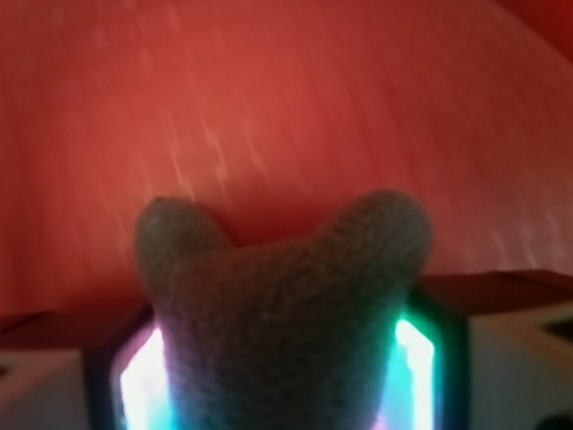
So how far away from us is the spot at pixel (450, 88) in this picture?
8.6cm.
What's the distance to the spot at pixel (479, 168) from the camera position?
8.6cm.
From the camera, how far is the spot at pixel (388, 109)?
8.5cm.
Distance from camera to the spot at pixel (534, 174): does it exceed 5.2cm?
Yes.
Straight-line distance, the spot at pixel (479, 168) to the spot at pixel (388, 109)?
3.0cm.
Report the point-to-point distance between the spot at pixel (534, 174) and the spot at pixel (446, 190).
2.8cm.
